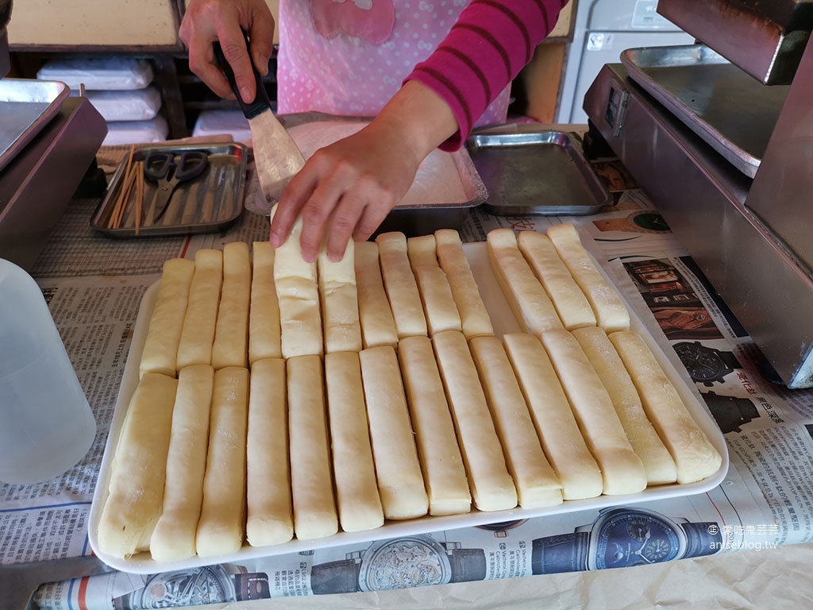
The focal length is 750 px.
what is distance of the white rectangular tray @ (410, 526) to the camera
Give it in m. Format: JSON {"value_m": 0.53}
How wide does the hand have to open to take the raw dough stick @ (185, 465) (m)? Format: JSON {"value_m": 0.03}
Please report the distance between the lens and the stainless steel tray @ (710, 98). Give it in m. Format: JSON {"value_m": 0.82}
